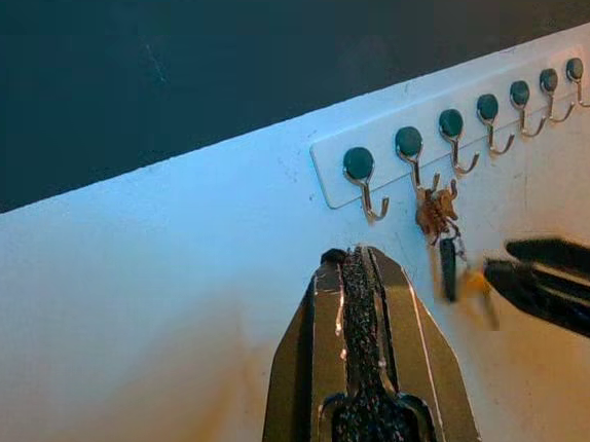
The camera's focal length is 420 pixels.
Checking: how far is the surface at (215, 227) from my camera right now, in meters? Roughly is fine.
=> I'd say 0.19 m.
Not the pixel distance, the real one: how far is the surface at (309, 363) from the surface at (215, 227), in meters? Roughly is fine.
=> 0.12 m or so.
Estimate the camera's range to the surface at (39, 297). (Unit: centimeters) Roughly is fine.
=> About 15 cm from the camera.
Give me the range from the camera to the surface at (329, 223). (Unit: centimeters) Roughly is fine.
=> Somewhere near 21 cm.
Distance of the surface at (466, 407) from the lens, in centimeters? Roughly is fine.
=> The surface at (466, 407) sits about 6 cm away.
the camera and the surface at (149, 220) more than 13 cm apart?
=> Yes.
